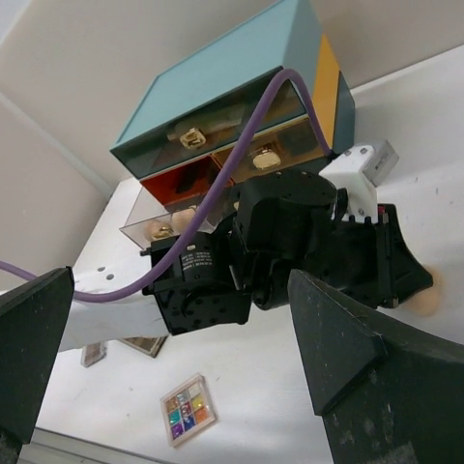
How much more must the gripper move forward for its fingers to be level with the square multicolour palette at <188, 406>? 63 mm in the pointing direction.
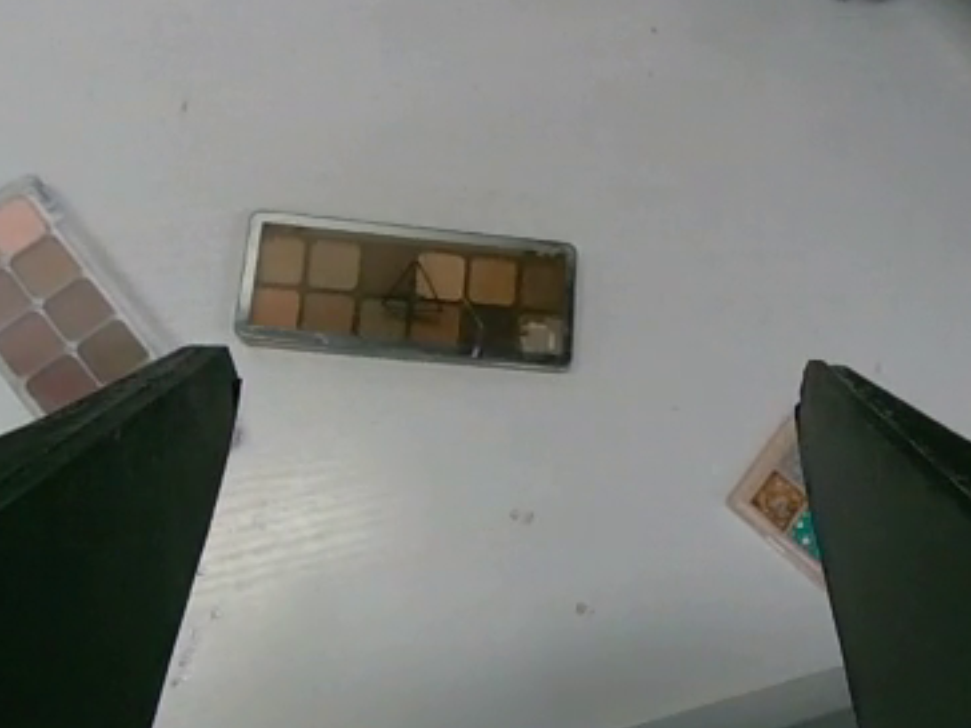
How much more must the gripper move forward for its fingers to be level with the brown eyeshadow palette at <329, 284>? 167 mm in the pointing direction.
